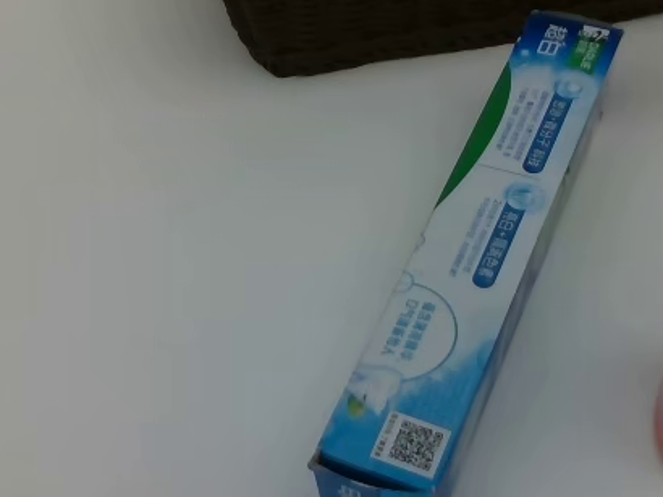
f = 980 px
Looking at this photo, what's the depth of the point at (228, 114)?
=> Estimated at 0.492 meters.
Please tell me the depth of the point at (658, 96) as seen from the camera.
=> Close to 0.480 meters.
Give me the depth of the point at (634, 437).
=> Estimated at 0.370 meters.
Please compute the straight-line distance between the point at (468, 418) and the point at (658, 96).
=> Roughly 0.235 meters.
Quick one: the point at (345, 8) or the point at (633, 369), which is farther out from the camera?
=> My answer is the point at (345, 8).
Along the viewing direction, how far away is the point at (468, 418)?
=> The point at (468, 418) sits about 0.321 meters away.
